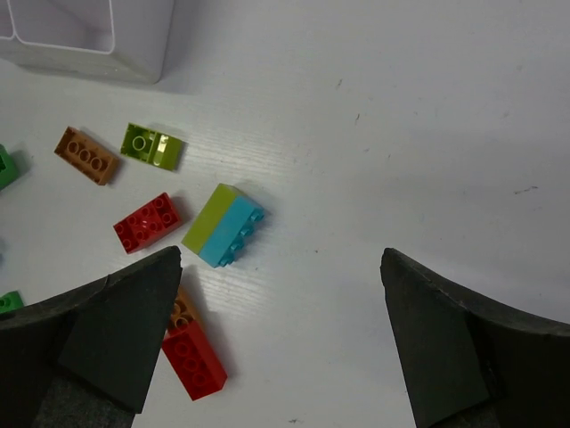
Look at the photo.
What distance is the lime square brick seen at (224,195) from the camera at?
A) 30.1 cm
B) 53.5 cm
A
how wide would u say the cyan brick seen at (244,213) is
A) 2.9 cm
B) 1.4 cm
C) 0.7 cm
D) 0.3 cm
A
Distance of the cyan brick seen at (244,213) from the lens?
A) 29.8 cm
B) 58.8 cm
A
